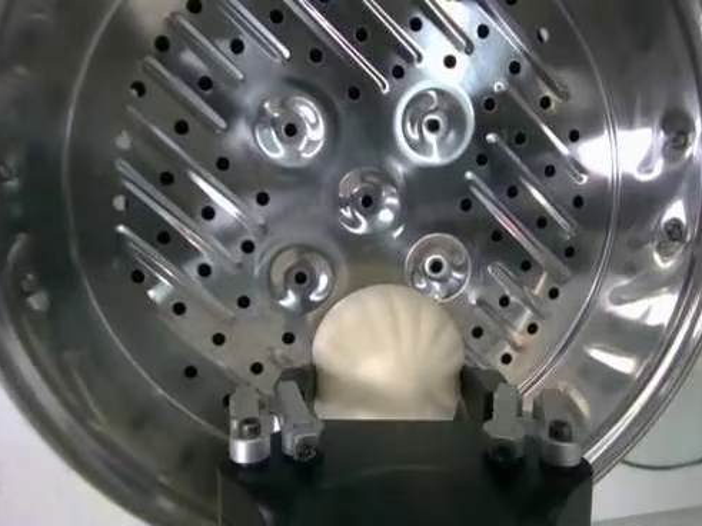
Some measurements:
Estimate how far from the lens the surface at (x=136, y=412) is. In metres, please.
0.211 metres
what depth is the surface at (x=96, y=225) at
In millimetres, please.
226 millimetres
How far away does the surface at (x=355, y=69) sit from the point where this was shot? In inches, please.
9.1 inches
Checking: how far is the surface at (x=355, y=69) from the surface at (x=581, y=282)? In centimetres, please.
16.8 centimetres
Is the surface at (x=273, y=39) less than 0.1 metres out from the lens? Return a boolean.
false
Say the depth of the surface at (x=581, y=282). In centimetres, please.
26.2 centimetres
